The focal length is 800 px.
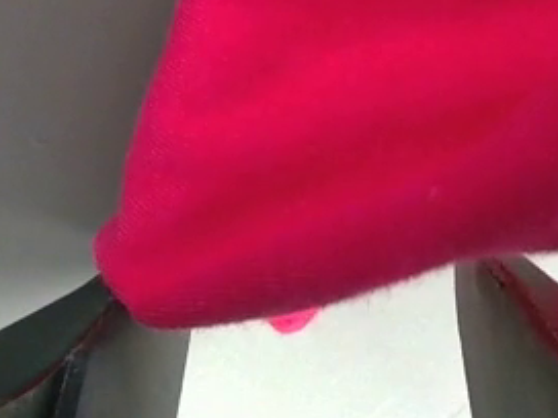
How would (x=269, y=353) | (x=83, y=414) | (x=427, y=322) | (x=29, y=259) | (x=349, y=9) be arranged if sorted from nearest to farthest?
(x=83, y=414) < (x=349, y=9) < (x=29, y=259) < (x=269, y=353) < (x=427, y=322)

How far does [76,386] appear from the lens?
85 mm

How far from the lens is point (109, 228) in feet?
0.43

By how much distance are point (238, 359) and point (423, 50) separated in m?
0.09

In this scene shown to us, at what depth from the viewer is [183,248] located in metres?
0.12

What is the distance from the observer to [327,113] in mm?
112

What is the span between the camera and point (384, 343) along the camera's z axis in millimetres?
198

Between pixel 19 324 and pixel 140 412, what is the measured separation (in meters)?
0.02

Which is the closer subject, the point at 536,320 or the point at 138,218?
the point at 536,320

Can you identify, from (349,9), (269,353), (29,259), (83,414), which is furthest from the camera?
(269,353)

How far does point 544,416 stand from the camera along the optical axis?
0.09m

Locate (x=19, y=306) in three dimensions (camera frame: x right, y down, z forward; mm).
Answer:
(-45, 17, 142)

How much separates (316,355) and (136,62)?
0.09 metres

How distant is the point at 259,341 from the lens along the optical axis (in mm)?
176

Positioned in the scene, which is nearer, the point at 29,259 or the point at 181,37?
the point at 181,37

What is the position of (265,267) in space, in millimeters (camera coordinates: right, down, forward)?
(-2, 8, 111)

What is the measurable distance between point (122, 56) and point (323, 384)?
4.03 inches

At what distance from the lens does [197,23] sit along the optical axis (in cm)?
11.2

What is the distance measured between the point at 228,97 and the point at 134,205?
22 millimetres

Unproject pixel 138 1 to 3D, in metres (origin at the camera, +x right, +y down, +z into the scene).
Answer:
(-0.021, -0.032, 0.121)

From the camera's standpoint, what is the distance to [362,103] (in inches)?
4.38

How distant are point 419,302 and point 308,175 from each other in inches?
3.66
